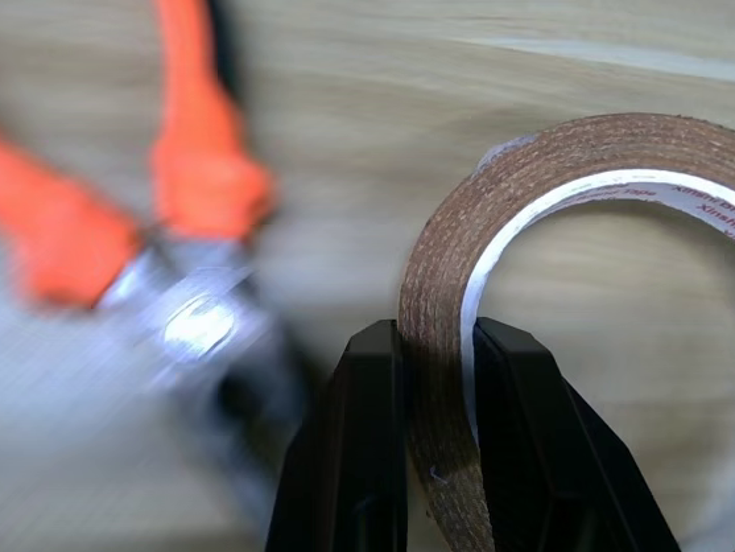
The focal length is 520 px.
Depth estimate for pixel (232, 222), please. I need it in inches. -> 4.0 inches
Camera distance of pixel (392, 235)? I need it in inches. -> 4.6 inches
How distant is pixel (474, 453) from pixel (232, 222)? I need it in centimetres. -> 6.2 centimetres
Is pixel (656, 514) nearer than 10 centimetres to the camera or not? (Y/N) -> Y
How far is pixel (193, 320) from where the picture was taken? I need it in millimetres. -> 99 millimetres
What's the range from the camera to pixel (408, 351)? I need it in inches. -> 3.7 inches
